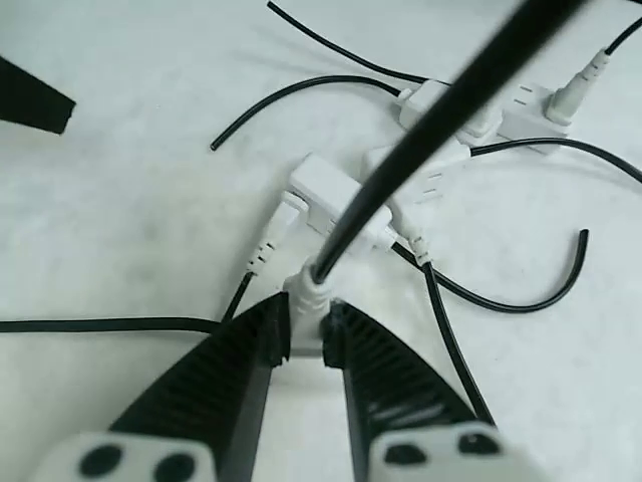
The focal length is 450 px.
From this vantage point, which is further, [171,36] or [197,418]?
[171,36]

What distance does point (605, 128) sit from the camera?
10.65 inches

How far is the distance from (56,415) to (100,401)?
1.7 centimetres

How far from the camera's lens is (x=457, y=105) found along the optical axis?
2.49 inches

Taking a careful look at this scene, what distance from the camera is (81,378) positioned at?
18.3 centimetres

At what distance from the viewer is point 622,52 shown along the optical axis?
0.307 m

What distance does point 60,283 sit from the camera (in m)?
0.201

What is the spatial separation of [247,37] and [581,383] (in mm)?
267

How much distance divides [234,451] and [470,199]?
7.53 inches

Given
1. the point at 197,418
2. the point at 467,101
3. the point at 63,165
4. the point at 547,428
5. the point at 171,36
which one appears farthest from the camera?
the point at 171,36

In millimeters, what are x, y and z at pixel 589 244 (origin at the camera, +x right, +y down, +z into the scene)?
(131, 2, 230)

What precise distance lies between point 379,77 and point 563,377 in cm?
19.1

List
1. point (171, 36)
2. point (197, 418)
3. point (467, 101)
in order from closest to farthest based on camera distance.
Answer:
point (467, 101) → point (197, 418) → point (171, 36)

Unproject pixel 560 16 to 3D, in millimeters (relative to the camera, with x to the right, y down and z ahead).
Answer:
(26, -25, 51)

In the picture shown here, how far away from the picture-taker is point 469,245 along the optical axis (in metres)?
0.225

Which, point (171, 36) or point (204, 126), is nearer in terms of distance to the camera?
point (204, 126)

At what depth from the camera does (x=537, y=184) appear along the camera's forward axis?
0.246 metres

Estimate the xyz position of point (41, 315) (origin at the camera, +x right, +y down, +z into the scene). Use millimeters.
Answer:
(-123, 32, 194)

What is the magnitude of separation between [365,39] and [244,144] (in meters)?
0.116

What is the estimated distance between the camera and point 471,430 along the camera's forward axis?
80 millimetres

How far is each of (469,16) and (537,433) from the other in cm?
26.7

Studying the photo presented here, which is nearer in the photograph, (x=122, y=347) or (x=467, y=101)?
(x=467, y=101)

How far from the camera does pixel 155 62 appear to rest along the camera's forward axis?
0.273 metres
